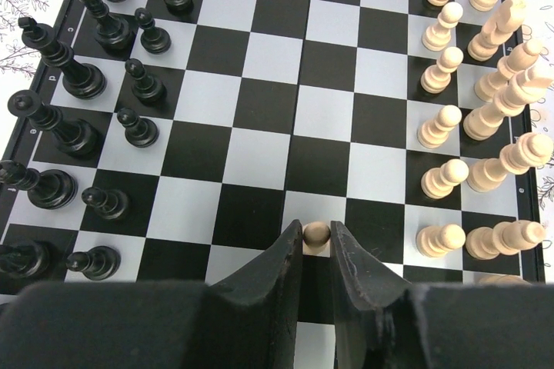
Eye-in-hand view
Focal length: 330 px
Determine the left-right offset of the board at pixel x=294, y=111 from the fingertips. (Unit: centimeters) For the board at pixel x=294, y=111: 1.3 cm to the left.
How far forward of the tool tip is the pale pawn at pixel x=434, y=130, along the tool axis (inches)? 2.2 in along the approach axis.
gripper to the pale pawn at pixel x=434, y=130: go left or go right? Looks like right.
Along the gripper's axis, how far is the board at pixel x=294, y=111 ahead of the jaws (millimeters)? Still 70 mm.
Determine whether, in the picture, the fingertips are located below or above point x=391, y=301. The fingertips appear above point x=391, y=301 in the picture.
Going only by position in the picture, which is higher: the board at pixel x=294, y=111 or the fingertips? In the picture, the board at pixel x=294, y=111 appears higher than the fingertips.
